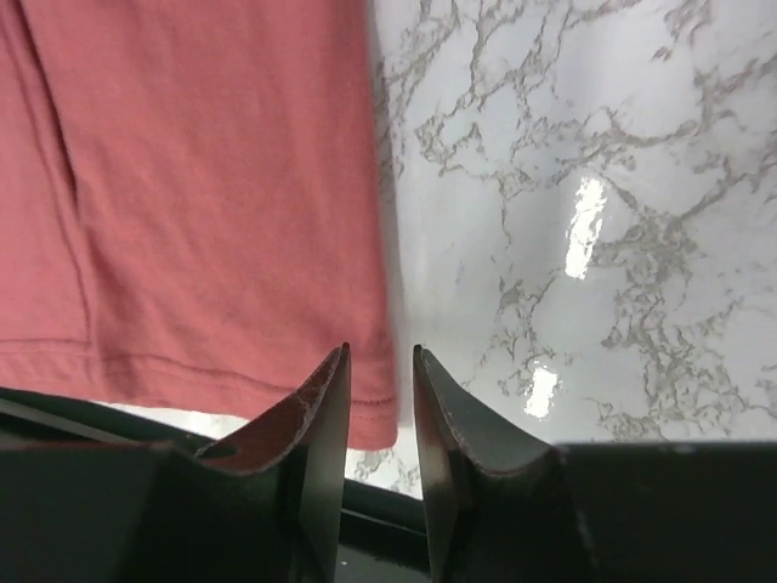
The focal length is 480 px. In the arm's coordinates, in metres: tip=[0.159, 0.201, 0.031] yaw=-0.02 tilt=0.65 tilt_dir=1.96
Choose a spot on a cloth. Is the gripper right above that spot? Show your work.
Cloth: at (190, 231)
Going straight down, the gripper lands at: (397, 335)
Offset right in the image: about -0.081 m
Offset up in the image: about 0.034 m
Image right, in the arm's axes = (cos(yaw), sin(yaw)) = (cos(-0.02), sin(-0.02)) = (1.000, -0.020)
Image up, in the arm's axes = (-sin(yaw), cos(yaw)) = (0.020, 1.000)
Move = offset right * image right + offset up * image up = -0.081 * (1.000, -0.020) + 0.034 * (0.020, 1.000) = (-0.080, 0.036) m
Goal = tip + move = (0.159, 0.201) + (-0.080, 0.036) = (0.079, 0.237) m
Distance to move = sqrt((-0.080)^2 + 0.036^2) = 0.088 m
Lined up (within 0.02 m)? 0.088 >= 0.02, so no
